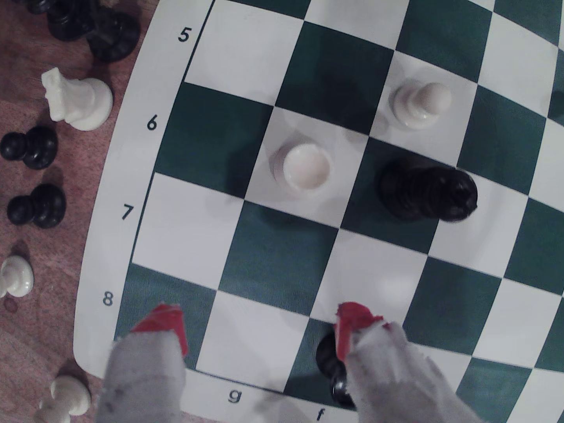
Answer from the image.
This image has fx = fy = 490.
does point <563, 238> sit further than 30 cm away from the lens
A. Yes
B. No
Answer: B.
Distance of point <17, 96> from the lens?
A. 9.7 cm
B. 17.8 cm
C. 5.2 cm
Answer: B.
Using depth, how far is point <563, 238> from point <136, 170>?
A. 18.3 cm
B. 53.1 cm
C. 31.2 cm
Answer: A.
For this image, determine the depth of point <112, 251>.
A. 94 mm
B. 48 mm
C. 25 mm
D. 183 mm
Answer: D.
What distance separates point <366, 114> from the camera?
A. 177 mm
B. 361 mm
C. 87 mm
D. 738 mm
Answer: A.
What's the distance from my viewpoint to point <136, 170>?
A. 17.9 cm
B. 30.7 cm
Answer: A.
